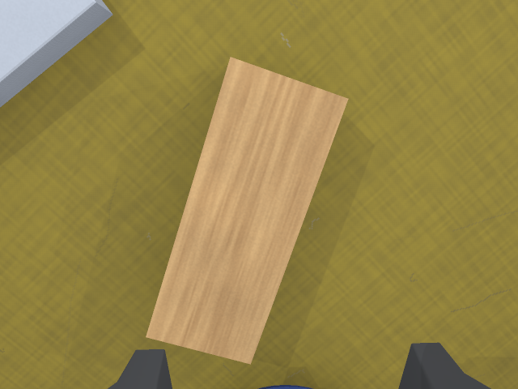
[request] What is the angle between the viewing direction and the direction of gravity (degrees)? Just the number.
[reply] 13
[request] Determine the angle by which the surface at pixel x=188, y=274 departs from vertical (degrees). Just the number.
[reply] 90
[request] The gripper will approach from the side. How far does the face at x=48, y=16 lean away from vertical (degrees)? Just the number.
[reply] 90
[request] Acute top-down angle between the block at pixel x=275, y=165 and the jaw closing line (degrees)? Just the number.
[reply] 71
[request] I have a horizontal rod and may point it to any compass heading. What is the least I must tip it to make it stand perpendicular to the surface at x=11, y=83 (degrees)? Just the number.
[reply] 0
